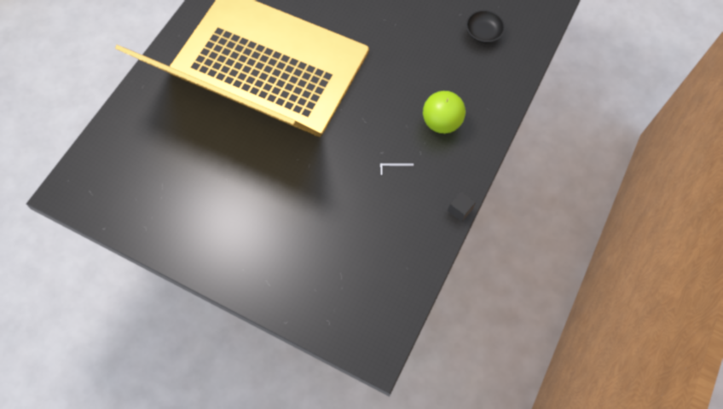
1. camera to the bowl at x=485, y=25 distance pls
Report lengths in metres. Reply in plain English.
The bowl at x=485, y=25 appears at a camera distance of 1.50 meters.
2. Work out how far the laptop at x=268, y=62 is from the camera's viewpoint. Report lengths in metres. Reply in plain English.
The distance from the camera to the laptop at x=268, y=62 comes out to 1.43 meters.
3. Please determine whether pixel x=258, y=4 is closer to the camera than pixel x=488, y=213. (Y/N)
Y
